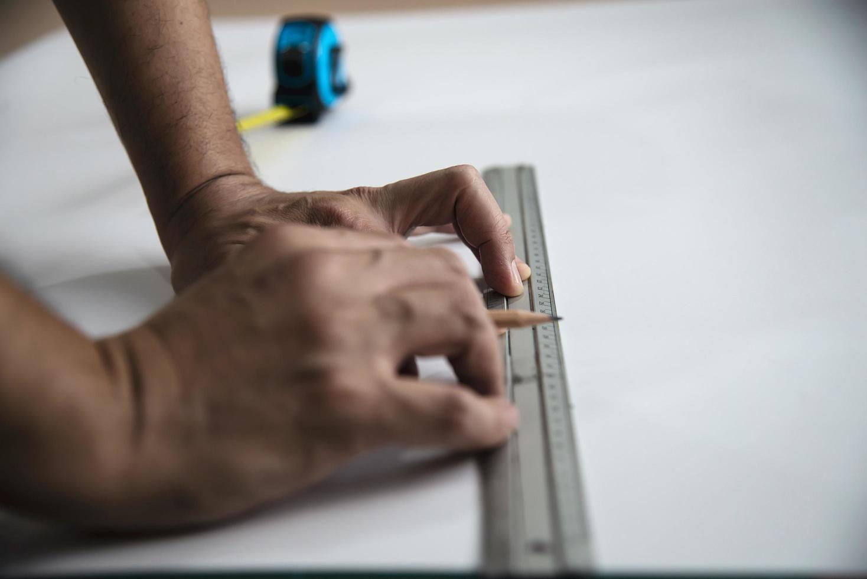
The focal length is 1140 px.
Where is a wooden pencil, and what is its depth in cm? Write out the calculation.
Position in the image: (518, 318)
Edges: (491, 317), (559, 319)
Apparent size = √((559 - 491)² + (319 - 317)²) = 68 px
Actual size ≈ 2.7 cm
Distance = focal length × actual size / apparent size = 1140 × 2.7 / 68 = 45.3 cm
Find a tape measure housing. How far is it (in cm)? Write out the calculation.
Position in the image: (309, 66)
Edges: (307, 18), (311, 122)
Apparent size = √((311 - 307)² + (122 - 18)²) = 104 px
Actual size ≈ 6.7 cm
Distance = focal length × actual size / apparent size = 1140 × 6.7 / 104 = 73.4 cm
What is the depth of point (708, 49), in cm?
82.9
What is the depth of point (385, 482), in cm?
39.8
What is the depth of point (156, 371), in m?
0.375
